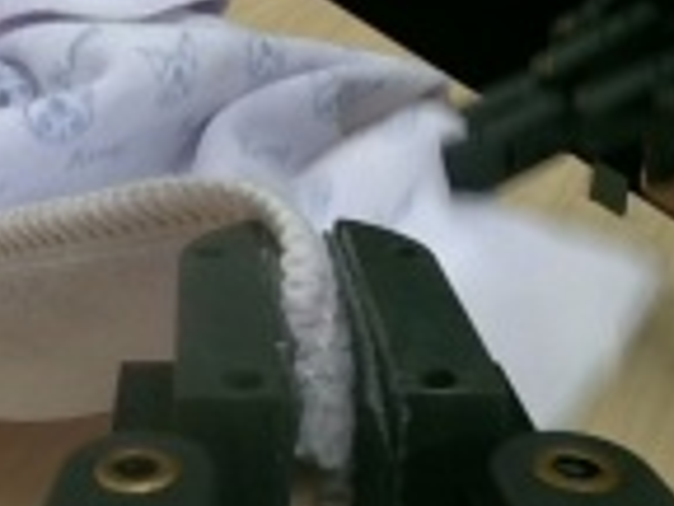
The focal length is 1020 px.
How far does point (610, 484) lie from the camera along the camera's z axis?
0.070 metres

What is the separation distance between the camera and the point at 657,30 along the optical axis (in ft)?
1.121

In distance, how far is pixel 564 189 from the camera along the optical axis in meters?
0.528

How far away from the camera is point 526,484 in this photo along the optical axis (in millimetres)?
70

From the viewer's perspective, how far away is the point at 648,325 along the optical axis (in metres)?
0.460

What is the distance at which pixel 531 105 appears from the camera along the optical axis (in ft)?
1.084

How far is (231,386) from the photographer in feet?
0.265

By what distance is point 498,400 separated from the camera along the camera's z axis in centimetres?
7.9

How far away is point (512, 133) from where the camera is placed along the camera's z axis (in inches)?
12.76

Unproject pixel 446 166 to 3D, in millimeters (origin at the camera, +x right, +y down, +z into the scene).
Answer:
(32, -26, 314)
